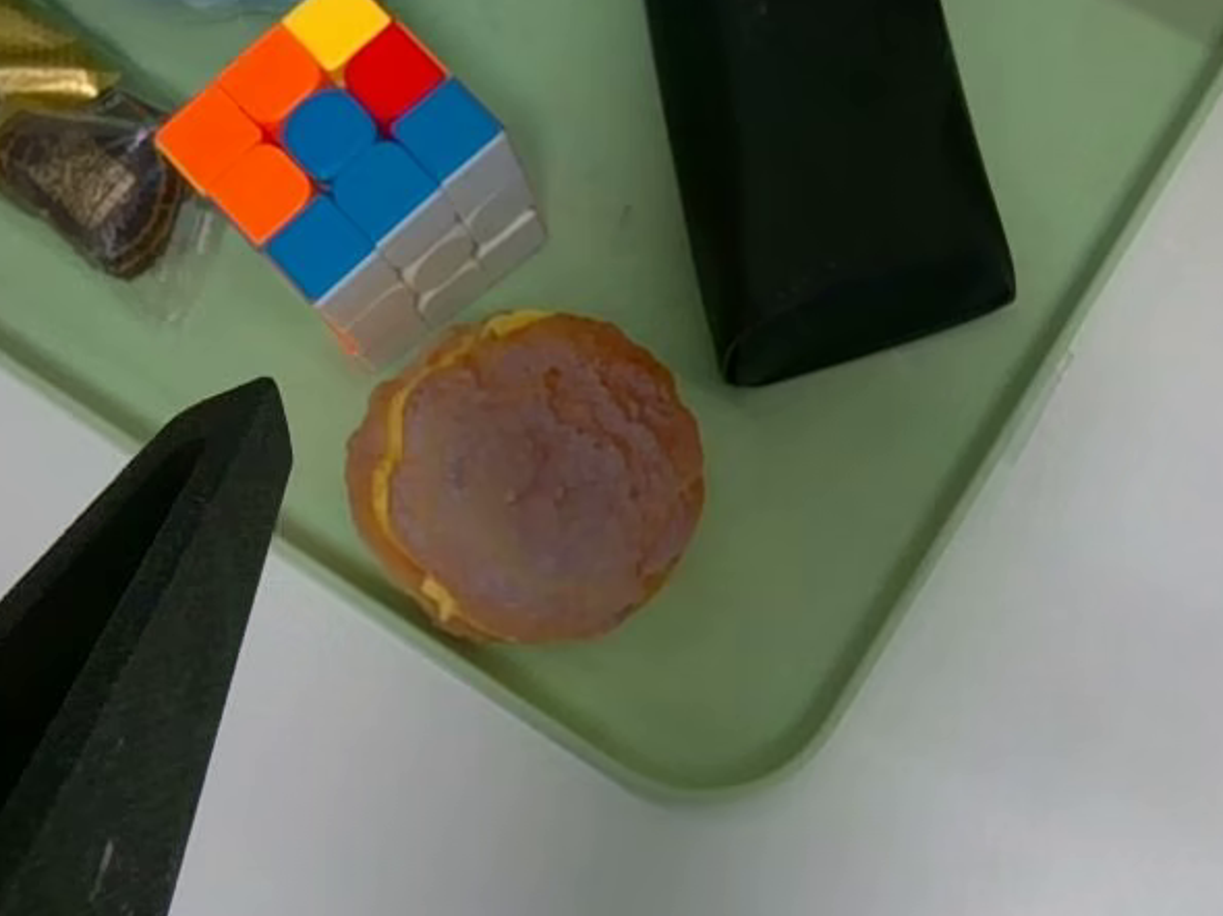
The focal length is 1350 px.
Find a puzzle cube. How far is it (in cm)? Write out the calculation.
Position in the image: (343, 146)
Endpoints: (271, 262), (459, 81)
Apparent span = √((459 - 271)² + (262 - 81)²) = 261 px
True span ≈ 5.5 cm
Depth = focal length · true span / apparent span = 1350 · 5.5 / 261 = 28.4 cm
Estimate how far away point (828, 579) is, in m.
0.315
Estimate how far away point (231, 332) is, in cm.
33.8
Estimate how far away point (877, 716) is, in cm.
31.0
